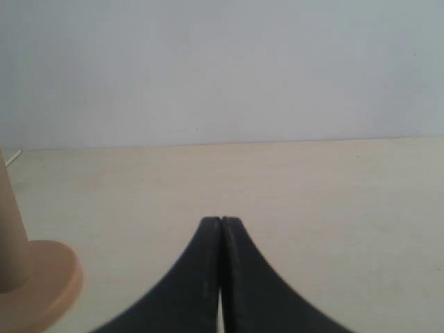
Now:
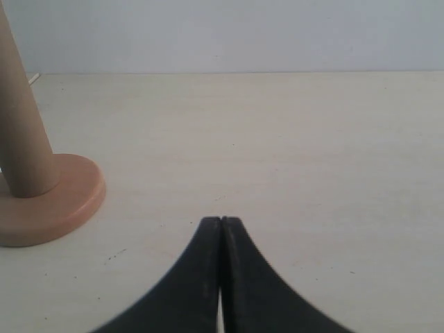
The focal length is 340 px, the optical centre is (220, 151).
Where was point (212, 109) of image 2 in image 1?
[191, 181]
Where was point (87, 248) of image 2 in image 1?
out of view
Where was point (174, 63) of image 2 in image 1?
[153, 136]
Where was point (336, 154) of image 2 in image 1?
[313, 224]
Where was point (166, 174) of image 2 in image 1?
[146, 255]
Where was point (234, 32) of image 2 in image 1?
[210, 106]
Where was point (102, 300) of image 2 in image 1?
out of view
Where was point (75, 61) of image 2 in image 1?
[56, 138]
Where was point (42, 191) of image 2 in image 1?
[17, 284]
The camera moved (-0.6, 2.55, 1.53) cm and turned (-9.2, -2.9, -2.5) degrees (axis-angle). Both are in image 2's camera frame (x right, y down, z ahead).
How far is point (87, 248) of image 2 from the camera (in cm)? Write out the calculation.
Same point in image 1: out of view, so can't triangulate
Depth by eye ≈ 33.2 cm
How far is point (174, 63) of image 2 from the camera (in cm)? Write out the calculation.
Same point in image 1: (153, 136)
Lens distortion: small
With the camera's turn undone = (153, 136) rotated by (9.2, 2.9, 2.5) degrees = (171, 78)
Shift in y = 78 - 63 = 15 px
Pixels from centre = 78 - 151 = -73 px
Depth = (focal length · move down - pixels from centre · move ahead) / shift = (340 · 2.55 - (-73) · 1.53) / 15 = (867 - (-111.69)) / 15 = 978.69 / 15 = 65.2 cm
